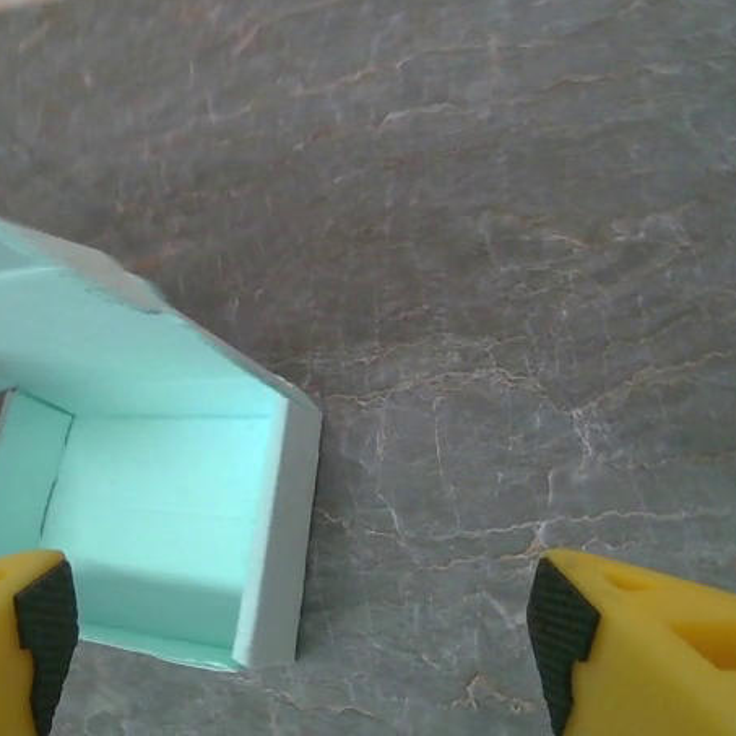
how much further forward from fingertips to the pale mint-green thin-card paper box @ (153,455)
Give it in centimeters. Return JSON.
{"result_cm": 18.1}

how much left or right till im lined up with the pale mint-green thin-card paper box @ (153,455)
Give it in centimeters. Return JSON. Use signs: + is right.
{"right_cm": -7.0}

